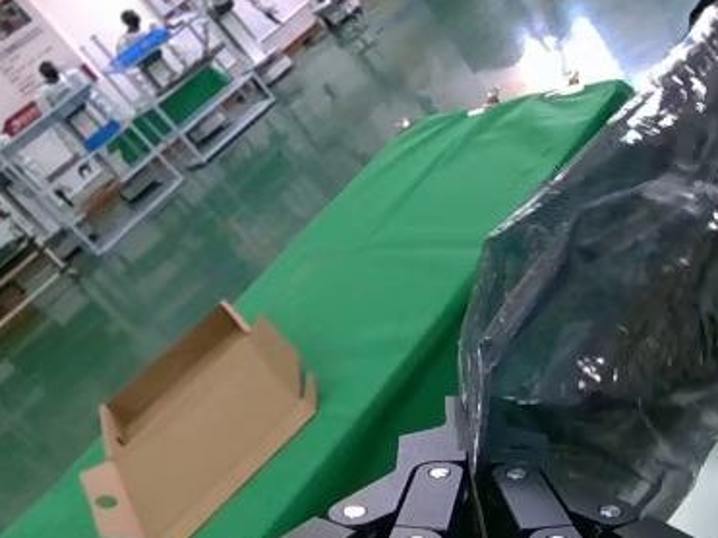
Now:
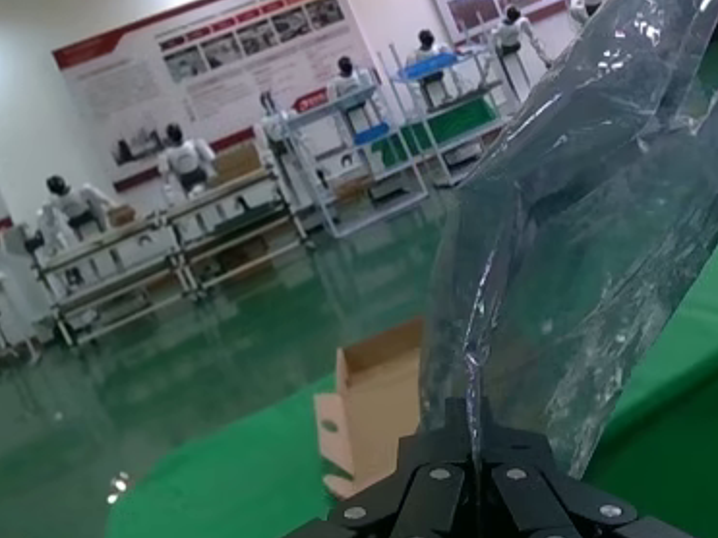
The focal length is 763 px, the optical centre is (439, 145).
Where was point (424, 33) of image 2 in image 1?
[127, 14]
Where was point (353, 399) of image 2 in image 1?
[127, 460]
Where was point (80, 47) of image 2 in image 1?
out of view
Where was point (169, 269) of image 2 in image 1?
out of view
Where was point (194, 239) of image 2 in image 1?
out of view
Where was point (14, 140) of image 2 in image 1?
out of view
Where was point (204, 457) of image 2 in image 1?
out of view
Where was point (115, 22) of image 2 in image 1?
out of view
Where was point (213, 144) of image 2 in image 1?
out of view
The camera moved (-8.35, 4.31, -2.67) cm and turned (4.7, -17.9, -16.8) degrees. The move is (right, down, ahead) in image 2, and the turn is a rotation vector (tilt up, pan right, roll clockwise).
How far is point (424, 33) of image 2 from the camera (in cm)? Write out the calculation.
Same point in image 1: (127, 14)
Lens distortion: small
Corrected for the turn = (127, 14) rotated by (-4.7, 17.9, 16.8) degrees = (418, 39)
Disparity in x = 418 − 424 = -6 px, too small to triangulate
Estimated depth ≈ 770.7 cm
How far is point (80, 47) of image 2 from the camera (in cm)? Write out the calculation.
Same point in image 1: out of view, so can't triangulate
Estimated depth ≈ 722.0 cm
